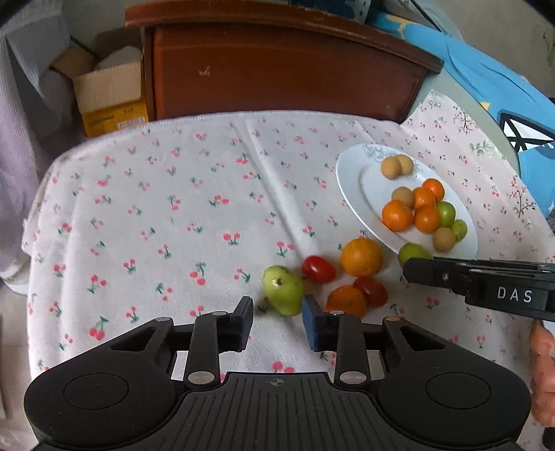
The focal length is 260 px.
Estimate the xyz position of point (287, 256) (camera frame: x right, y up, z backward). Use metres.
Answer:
(0.008, -0.014, -0.211)

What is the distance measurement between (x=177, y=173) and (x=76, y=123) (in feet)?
1.026

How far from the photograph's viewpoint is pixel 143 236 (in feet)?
0.639

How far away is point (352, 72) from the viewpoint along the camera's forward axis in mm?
321

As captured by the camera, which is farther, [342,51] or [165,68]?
[342,51]

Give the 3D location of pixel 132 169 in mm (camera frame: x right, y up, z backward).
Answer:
(-156, 75, -238)

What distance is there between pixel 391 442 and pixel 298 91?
1.273 ft

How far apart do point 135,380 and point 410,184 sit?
352mm

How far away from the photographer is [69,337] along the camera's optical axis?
0.129 metres

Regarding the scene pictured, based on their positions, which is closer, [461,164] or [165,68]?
[165,68]

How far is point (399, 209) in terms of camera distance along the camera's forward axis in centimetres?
23.2

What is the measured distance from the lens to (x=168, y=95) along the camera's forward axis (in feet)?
0.876

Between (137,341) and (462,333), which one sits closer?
(137,341)

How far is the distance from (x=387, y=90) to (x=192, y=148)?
0.339m

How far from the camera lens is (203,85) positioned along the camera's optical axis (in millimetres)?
276

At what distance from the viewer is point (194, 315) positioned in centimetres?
16.7

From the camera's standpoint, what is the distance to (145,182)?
231 millimetres
